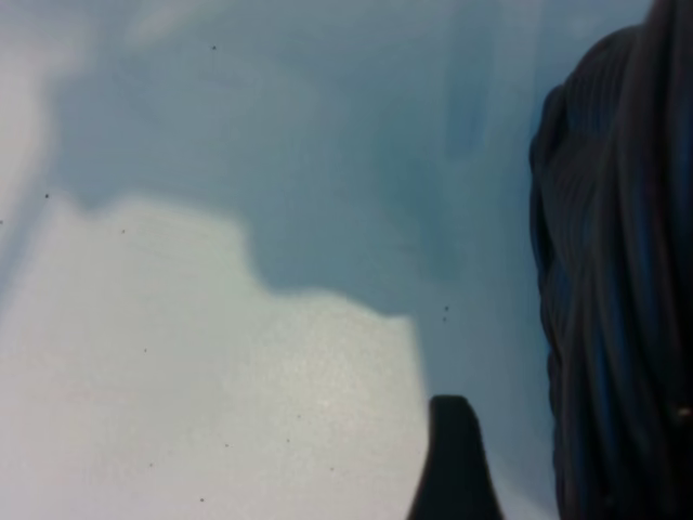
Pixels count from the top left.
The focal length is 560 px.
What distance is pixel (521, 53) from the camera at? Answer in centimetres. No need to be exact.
11

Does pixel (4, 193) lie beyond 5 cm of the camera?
Yes.

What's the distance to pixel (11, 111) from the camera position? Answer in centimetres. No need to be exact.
11

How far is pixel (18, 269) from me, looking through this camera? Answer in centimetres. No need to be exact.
12

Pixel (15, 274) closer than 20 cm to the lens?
Yes.

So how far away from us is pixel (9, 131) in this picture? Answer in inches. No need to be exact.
4

